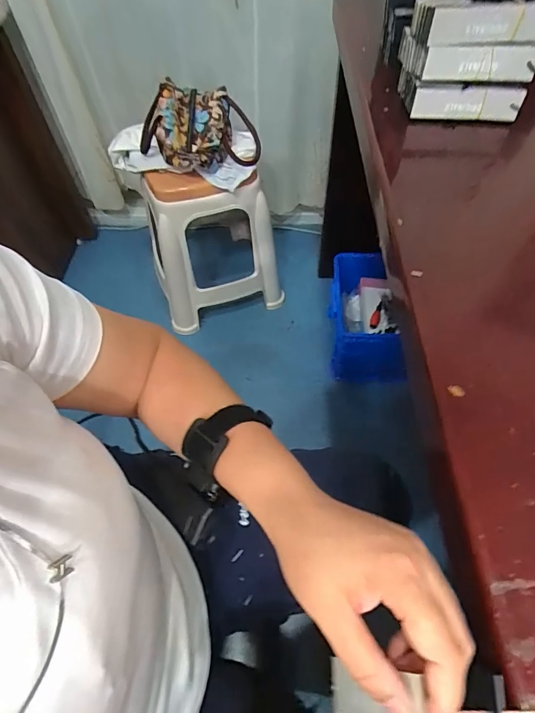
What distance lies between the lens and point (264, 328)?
1.327 metres

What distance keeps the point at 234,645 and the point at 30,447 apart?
16.45 inches

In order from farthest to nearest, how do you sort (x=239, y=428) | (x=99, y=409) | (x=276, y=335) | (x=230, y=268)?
1. (x=230, y=268)
2. (x=276, y=335)
3. (x=99, y=409)
4. (x=239, y=428)

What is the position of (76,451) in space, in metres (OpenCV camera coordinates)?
(-0.115, 0.057, 0.241)

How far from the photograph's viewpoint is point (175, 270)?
44.70 inches

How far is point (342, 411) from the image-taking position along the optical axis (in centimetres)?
130.8

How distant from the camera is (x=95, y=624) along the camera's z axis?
0.216 metres

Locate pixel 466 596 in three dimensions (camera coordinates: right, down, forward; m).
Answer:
(0.115, 0.138, 0.231)

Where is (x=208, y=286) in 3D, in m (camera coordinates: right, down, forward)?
(-0.174, -0.208, 1.190)

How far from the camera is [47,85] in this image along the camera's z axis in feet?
3.601

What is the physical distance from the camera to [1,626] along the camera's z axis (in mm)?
181

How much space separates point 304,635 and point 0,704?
1.300 ft

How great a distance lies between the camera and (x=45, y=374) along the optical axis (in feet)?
0.799

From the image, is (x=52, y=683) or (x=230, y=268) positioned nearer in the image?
(x=52, y=683)

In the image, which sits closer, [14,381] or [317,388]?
[14,381]

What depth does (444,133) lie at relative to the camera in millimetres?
524

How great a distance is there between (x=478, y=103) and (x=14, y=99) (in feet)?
3.854

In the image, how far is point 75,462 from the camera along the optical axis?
0.235m

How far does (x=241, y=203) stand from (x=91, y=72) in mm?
574

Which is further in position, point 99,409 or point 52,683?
point 99,409

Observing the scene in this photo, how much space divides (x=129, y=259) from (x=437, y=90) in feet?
4.068

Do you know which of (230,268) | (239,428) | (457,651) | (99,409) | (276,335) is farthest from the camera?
(230,268)
